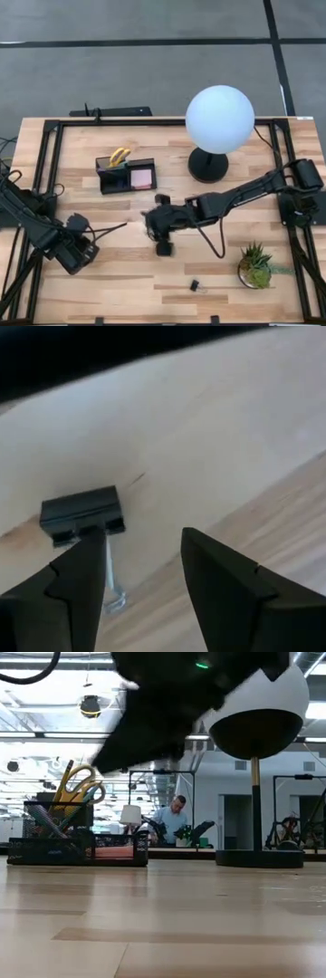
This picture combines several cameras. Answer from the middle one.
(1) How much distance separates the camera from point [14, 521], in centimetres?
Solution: About 12.1cm from the camera.
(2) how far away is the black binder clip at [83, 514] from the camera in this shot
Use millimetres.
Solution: I'd say 116mm.
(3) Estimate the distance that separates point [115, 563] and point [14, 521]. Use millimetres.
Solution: I'd say 49mm.
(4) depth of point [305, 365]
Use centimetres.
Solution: 13.8cm.
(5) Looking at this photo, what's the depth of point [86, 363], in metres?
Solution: Looks like 0.120m.
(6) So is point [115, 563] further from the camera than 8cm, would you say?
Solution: yep
